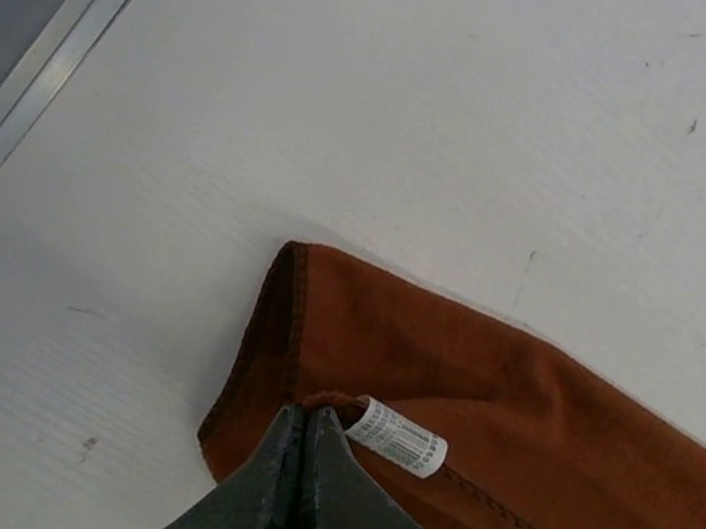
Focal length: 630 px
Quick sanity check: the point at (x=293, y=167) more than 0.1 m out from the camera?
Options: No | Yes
Yes
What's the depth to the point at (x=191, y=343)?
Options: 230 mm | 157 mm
230 mm
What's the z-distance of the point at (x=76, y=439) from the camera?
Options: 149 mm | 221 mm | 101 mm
221 mm
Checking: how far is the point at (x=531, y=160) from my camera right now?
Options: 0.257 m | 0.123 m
0.257 m
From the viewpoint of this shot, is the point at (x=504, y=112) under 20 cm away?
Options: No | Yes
No
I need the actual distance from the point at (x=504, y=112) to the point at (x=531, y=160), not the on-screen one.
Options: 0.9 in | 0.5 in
0.9 in
